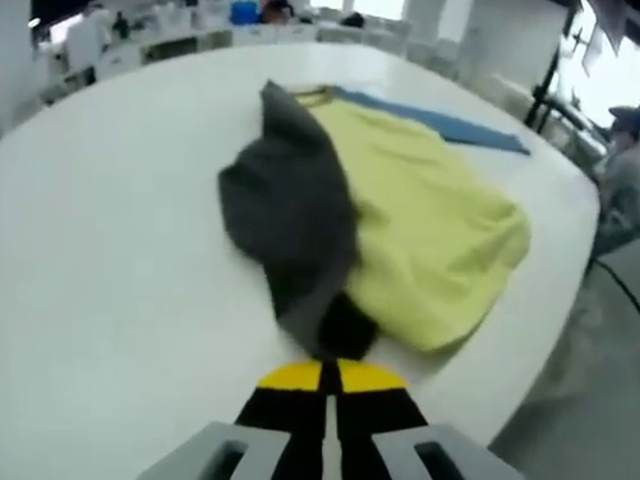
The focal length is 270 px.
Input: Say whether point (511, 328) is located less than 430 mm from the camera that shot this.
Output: Yes
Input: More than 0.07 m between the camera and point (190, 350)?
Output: Yes
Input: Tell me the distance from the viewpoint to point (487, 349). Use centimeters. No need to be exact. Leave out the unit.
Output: 17
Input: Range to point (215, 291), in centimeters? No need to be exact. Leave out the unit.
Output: 18
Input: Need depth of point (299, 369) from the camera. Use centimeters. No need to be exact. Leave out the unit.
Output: 10
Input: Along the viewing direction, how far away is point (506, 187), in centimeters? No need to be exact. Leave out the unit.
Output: 33
